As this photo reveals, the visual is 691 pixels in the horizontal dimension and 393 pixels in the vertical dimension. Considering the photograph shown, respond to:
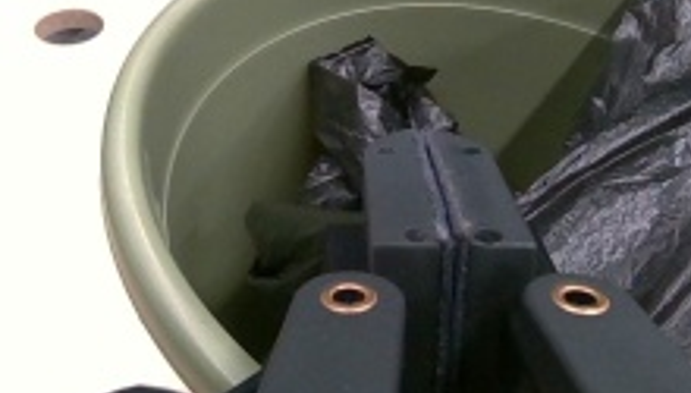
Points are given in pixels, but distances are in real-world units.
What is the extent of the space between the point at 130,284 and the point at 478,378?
7.7 centimetres

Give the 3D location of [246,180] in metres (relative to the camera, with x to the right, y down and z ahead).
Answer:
(-0.034, -0.006, 0.240)

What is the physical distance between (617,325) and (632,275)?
83 mm

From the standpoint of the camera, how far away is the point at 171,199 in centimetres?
19.1

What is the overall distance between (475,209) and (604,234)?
7.8 centimetres

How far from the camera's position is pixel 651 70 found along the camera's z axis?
0.644 ft

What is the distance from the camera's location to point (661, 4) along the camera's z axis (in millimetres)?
210

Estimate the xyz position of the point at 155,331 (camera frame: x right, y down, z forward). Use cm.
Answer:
(-3.2, 2.2, 11.6)

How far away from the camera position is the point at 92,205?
0.397m

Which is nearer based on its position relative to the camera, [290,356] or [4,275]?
[290,356]

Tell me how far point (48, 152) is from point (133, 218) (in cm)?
31.4

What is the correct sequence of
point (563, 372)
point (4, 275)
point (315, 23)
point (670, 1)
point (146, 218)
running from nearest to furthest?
1. point (563, 372)
2. point (146, 218)
3. point (670, 1)
4. point (315, 23)
5. point (4, 275)

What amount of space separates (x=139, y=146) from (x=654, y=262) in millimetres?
119

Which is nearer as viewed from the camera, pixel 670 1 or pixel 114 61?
pixel 670 1

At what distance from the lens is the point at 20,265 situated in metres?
0.365

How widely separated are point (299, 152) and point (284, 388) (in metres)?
0.200

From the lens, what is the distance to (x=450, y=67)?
275mm

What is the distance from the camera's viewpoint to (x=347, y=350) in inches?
2.62

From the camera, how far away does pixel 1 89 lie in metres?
0.458

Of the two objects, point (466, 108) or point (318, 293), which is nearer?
point (318, 293)

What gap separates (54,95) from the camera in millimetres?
458

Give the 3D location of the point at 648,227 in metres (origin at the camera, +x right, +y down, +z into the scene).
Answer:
(0.071, 0.007, 0.158)

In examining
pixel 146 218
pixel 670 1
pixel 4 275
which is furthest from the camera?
pixel 4 275
